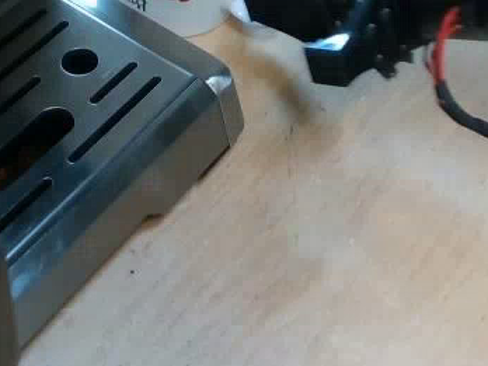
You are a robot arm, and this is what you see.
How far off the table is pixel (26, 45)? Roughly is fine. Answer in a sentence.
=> Its height is 57 mm.
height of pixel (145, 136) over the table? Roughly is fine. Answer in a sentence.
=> Its height is 57 mm.
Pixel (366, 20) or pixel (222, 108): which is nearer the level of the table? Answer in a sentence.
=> Pixel (222, 108) is lower.
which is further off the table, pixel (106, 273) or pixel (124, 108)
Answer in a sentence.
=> It's pixel (124, 108).
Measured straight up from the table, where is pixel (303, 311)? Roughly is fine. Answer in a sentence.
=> It's 0 mm up.
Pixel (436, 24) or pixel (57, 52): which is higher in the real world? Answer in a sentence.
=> Pixel (436, 24) is higher.
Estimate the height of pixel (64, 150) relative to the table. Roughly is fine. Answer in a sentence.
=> Its height is 56 mm.
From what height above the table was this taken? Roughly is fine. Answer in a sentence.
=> It's 379 mm up.
